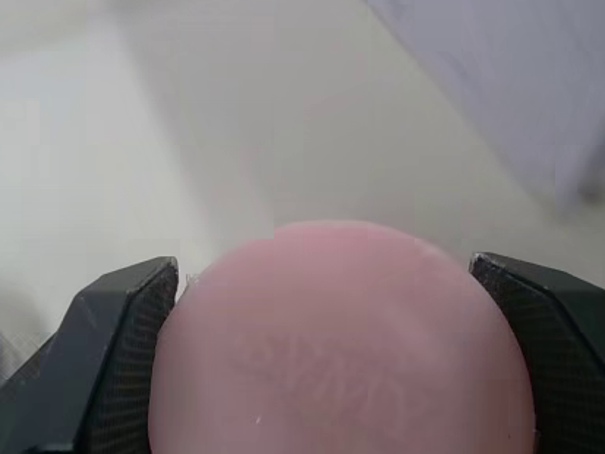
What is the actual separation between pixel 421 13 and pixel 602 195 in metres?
0.075

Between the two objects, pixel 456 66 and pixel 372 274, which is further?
pixel 456 66

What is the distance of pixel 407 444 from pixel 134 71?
6.64 inches

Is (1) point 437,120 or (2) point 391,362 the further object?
(1) point 437,120

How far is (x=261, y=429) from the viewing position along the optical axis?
0.072m

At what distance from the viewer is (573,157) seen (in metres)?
0.141

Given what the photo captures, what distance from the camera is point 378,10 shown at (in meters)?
0.201

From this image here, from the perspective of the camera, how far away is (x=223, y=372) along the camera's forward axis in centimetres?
7.4

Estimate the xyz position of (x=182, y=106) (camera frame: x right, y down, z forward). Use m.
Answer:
(-0.040, -0.040, 0.188)

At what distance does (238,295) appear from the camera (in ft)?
0.260

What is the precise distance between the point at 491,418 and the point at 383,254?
25 mm

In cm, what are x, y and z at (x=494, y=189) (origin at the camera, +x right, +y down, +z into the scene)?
(5.3, -1.0, 16.3)

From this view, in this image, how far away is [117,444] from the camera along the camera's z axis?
0.063 m

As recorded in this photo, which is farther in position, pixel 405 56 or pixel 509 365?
pixel 405 56

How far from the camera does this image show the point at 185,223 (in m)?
0.161

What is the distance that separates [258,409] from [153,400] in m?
0.014

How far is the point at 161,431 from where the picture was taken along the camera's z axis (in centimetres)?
7.3

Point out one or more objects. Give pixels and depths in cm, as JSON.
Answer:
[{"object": "round pink compact", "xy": [339, 391], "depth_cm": 7.3}]
